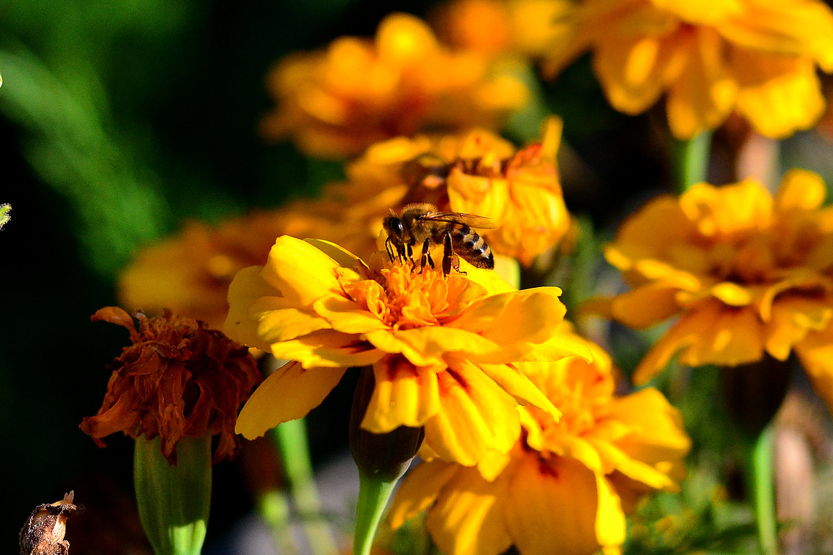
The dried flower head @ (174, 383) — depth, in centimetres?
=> 16.1 cm
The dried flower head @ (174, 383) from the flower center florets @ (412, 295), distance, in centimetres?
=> 3.0 cm
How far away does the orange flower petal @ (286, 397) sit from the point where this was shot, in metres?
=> 0.152 m
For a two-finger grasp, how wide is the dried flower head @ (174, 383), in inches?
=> 0.7 in
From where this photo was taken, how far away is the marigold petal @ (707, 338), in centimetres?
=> 18.6 cm
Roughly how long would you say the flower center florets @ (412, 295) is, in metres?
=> 0.015 m
